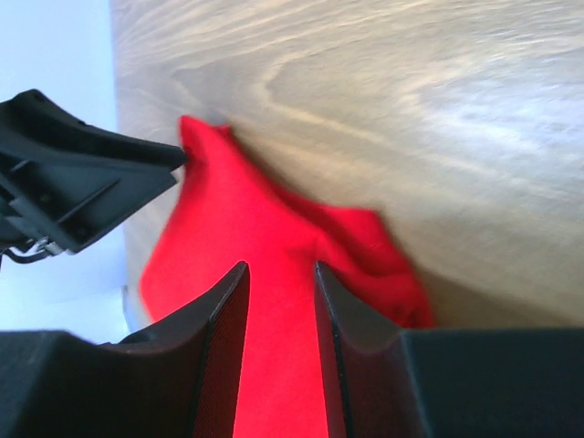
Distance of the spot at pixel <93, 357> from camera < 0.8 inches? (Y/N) N
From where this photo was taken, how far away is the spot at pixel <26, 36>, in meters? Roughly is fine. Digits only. 0.59
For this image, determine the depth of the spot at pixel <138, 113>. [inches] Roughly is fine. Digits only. 20
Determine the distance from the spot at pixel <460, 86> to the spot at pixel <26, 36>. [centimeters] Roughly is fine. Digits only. 74
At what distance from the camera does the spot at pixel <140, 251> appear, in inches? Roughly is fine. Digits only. 24
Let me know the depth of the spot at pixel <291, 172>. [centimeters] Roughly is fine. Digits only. 20
